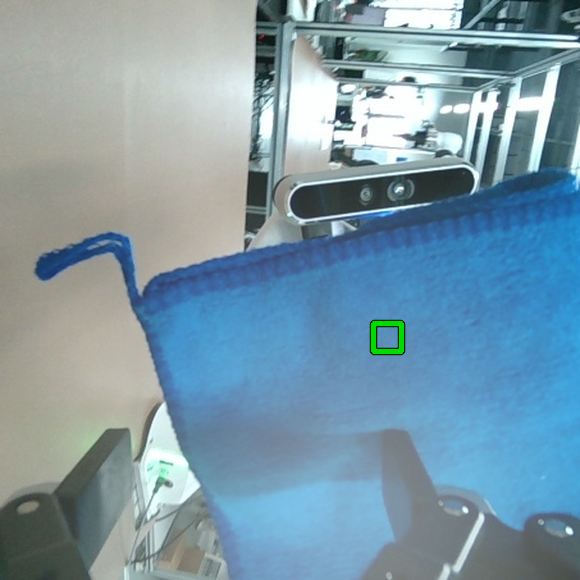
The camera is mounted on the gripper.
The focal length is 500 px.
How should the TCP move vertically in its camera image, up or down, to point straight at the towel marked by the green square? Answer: up
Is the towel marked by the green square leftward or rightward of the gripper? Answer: right
